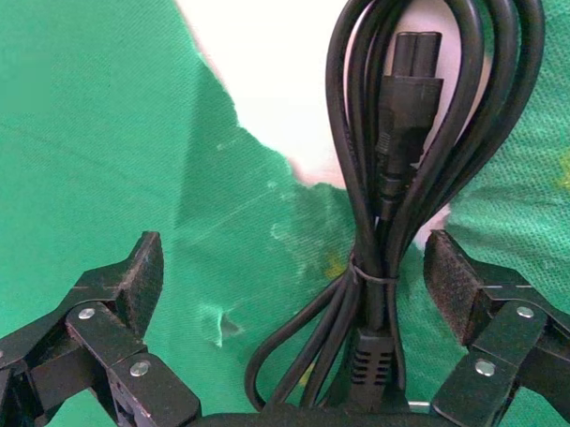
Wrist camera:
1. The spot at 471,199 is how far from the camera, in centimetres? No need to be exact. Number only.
16
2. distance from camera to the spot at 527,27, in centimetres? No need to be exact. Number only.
13
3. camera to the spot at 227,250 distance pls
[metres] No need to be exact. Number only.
0.21
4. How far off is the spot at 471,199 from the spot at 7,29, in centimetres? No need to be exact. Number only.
26
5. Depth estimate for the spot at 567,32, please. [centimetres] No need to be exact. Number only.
14
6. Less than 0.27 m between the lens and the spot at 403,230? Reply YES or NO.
YES
